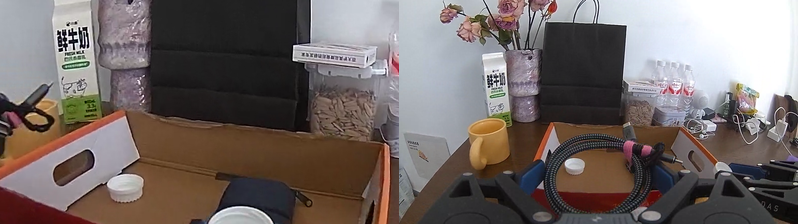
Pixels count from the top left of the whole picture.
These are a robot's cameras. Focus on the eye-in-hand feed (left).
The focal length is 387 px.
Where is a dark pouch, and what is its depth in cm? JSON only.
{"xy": [260, 195], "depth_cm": 36.5}
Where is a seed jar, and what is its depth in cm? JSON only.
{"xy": [343, 101], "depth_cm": 54.5}
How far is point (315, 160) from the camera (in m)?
0.415
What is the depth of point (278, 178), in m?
0.440
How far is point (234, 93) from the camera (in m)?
0.606
